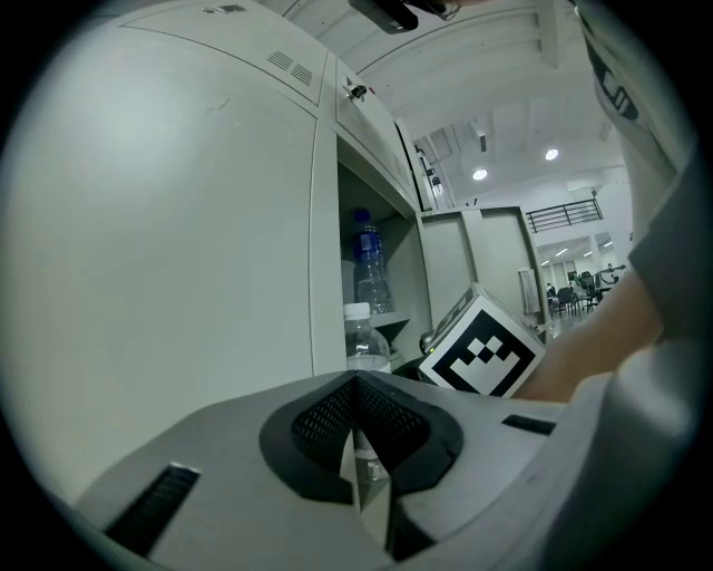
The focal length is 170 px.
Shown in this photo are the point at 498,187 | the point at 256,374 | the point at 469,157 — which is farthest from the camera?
the point at 498,187

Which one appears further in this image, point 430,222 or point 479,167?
point 479,167

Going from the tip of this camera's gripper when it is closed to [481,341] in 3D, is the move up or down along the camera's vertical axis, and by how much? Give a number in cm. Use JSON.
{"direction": "up", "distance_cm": 2.0}

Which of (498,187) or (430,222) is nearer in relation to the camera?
(430,222)

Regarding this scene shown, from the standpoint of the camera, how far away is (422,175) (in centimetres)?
41.1

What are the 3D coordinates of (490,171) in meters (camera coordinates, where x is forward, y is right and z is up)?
(3.506, 3.830, 3.301)

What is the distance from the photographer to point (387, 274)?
398mm

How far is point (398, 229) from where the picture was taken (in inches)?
15.32

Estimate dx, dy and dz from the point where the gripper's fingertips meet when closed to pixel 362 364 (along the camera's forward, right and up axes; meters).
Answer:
(0.058, -0.002, -0.029)

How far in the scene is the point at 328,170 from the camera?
5.30 inches

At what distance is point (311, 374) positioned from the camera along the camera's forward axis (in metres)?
0.093

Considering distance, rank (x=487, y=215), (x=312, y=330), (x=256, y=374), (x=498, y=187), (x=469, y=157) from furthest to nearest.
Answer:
(x=498, y=187) → (x=469, y=157) → (x=487, y=215) → (x=312, y=330) → (x=256, y=374)

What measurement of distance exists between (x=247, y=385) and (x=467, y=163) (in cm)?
564.6

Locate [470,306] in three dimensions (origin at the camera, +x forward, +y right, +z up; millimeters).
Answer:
(90, 68, -12)

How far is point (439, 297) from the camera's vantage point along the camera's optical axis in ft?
1.051

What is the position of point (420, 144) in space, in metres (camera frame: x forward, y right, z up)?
(3.111, 1.480, 3.316)

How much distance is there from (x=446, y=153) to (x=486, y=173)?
1557 mm

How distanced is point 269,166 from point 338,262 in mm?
83

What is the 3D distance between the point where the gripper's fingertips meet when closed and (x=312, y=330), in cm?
4.5

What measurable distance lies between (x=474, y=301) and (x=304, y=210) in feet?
0.410

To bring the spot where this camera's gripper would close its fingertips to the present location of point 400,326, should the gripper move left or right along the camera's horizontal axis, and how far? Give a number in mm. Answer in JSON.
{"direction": "right", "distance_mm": 90}

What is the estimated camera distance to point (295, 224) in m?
0.101

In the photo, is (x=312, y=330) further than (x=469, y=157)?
No

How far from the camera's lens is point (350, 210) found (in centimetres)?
35.6

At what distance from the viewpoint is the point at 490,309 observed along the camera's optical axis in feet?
0.276

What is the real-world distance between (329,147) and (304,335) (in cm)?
17.6
